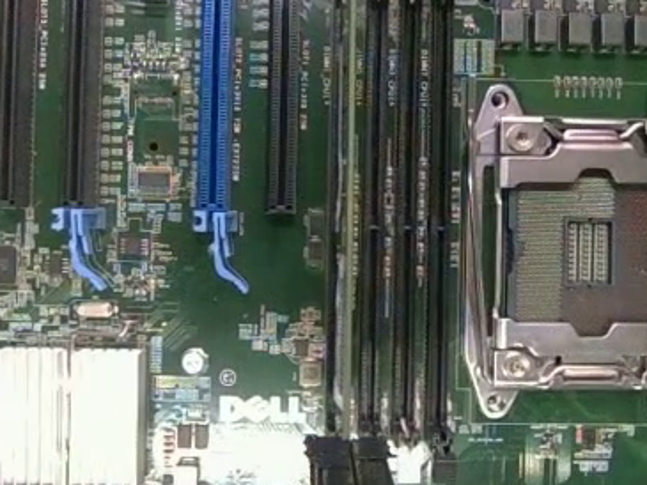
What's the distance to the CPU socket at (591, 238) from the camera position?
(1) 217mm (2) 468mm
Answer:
1
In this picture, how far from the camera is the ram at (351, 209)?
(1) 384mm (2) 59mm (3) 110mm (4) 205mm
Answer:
4
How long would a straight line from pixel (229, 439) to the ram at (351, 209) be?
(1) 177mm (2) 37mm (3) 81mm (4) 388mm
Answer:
3
